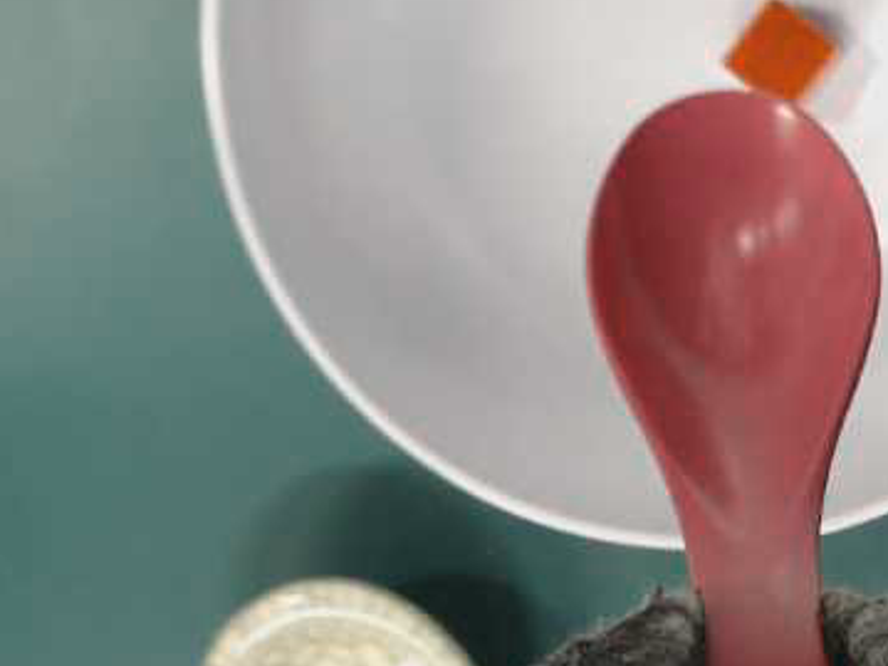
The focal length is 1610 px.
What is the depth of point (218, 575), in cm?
35.0
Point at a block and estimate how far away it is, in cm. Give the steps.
Pixel: (782, 45)
Edges: (747, 30), (817, 78)
Apparent size = √((817 - 747)² + (78 - 30)²) = 85 px
Physical size ≈ 1.5 cm
Depth = focal length · physical size / apparent size = 1610 · 1.5 / 85 = 28.4 cm
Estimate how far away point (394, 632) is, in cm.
31.9
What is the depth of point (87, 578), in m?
0.356
